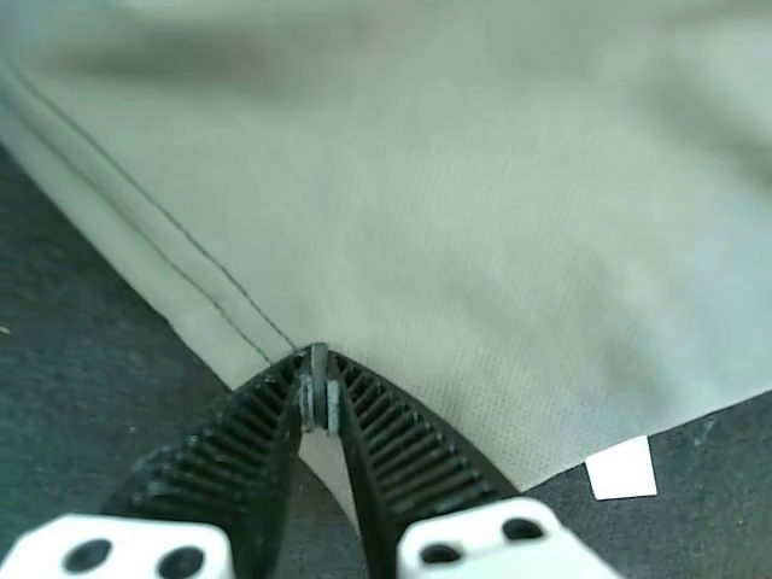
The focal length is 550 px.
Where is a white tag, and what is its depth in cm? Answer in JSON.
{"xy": [621, 468], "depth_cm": 16.5}
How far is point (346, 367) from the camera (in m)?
0.13
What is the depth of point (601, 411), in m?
0.15
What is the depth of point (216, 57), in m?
0.13
